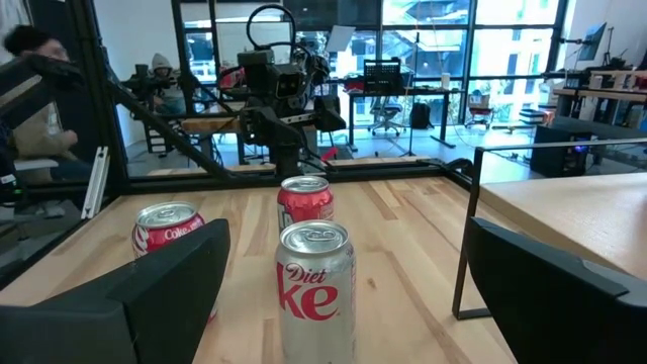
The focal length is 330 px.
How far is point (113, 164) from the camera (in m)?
0.674
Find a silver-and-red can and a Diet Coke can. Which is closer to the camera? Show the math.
Silver-and-red can: at (304, 200), depth: about 35.5 cm
Diet Coke can: at (315, 252), depth: about 23.4 cm
Compare the depths: 23.4 < 35.5
Closer to the camera: Diet Coke can
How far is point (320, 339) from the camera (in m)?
0.249
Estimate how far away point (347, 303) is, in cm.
25.1
